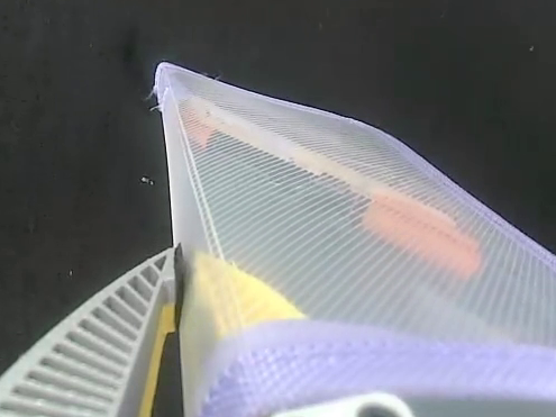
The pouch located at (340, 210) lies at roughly 22.9 centimeters from the camera.
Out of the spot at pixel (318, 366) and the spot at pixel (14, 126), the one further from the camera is the spot at pixel (14, 126).
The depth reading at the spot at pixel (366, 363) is 9.6 centimeters.
